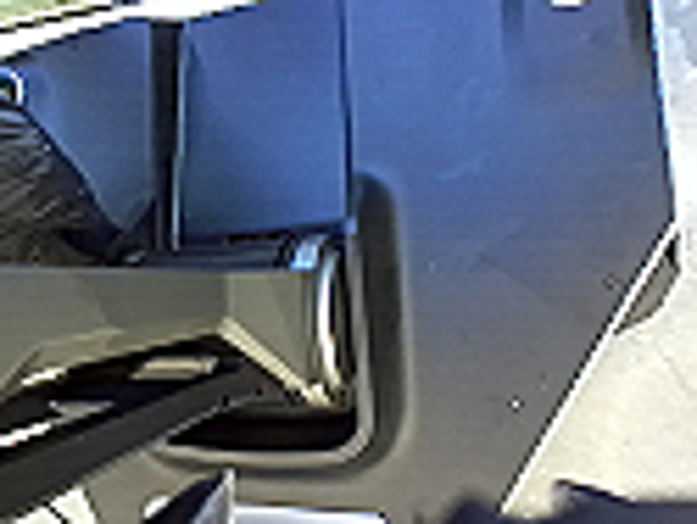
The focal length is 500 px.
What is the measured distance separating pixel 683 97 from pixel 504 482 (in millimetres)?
504

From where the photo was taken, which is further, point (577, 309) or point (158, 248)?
point (158, 248)

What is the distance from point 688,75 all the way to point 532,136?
14.42 inches

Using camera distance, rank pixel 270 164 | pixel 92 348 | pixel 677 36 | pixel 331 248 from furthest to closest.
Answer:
pixel 677 36
pixel 270 164
pixel 331 248
pixel 92 348

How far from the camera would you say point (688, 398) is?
61.7 centimetres

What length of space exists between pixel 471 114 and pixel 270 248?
0.182 m

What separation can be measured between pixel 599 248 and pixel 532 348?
8.5 centimetres

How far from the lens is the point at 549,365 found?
1.195 feet

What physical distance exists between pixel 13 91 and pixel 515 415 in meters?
0.558

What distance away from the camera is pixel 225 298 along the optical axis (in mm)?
251

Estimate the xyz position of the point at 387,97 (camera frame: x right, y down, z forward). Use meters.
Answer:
(0.030, -0.130, 0.399)

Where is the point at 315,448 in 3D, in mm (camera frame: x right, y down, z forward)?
(-26, 143, 383)

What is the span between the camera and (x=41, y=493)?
156 mm

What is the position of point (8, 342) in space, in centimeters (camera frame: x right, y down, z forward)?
(-9.8, 2.3, 14.0)

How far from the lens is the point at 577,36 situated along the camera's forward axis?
366 mm

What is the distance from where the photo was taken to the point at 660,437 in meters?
0.628

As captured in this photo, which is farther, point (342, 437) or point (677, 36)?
point (677, 36)

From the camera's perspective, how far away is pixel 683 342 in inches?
24.27

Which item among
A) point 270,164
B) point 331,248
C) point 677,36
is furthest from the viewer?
point 677,36

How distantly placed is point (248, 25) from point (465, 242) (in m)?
0.276

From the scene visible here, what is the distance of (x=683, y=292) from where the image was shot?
0.613 meters

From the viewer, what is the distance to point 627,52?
0.357m

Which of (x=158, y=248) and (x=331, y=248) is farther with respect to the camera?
(x=158, y=248)
